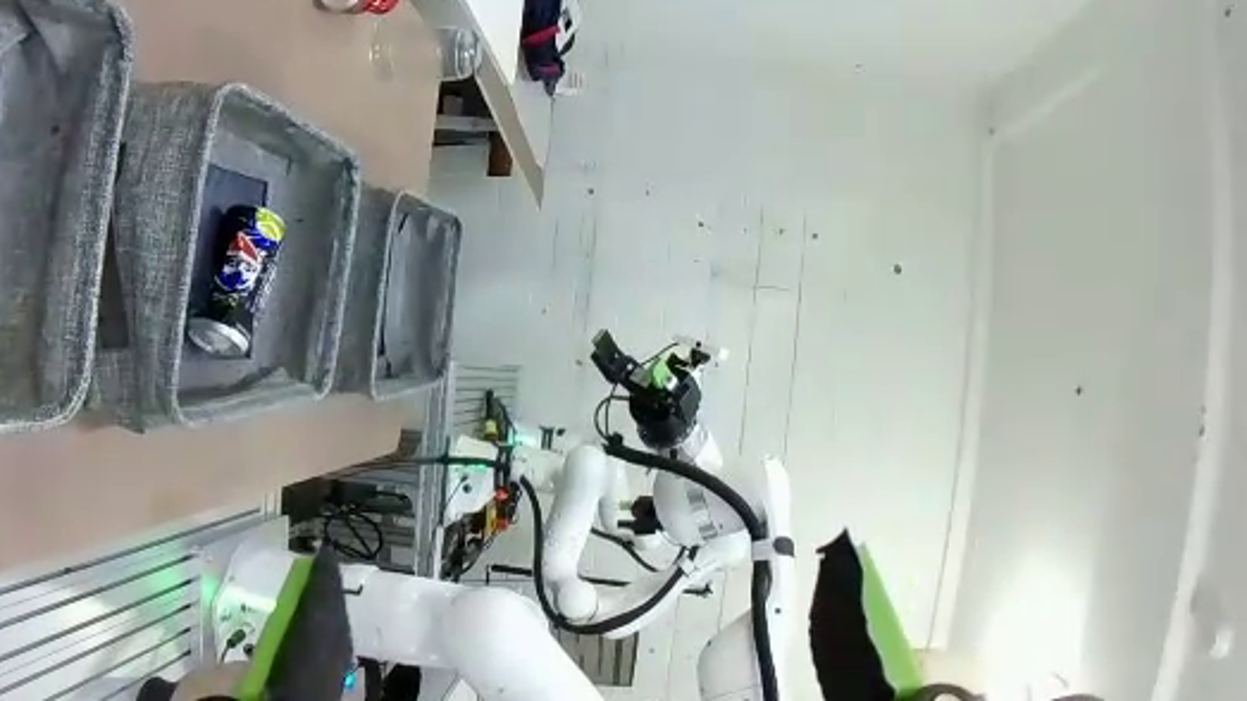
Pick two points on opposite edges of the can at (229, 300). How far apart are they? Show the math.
Actual span ≈ 12.2 cm
Edge pixels: (212, 356), (260, 208)
Span in pixels = √((260 - 212)² + (356 - 208)²) = 156 px
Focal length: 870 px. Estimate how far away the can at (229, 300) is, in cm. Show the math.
Depth = focal length × actual span / span in pixels = 870 × 12.2 / 156 = 68.0 cm
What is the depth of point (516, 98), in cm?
260.1
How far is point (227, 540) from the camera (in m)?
1.01
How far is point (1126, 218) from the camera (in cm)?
212.9
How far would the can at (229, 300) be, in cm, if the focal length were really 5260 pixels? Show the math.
Depth = focal length × actual span / span in pixels = 5260 × 12.2 / 156 = 411.4 cm
